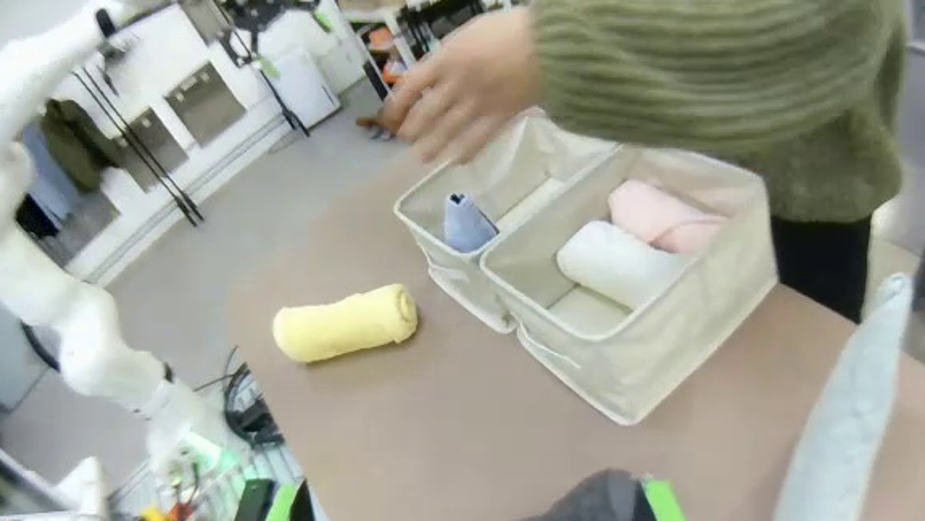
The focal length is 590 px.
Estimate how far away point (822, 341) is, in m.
0.57
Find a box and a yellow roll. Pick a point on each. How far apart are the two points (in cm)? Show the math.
Box: at (619, 355), depth ≈ 53.8 cm
Yellow roll: at (373, 318), depth ≈ 80.8 cm
Gap in the image plane ≈ 27.6 cm
Depth gap = 80.8 − 53.8 = 27.0 cm
Total distance = √(gap in the image plane² + depth gap²) = √(27.6² + 27.0²) = 38.6 cm
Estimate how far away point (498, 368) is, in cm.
74.5
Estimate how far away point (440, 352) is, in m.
0.80
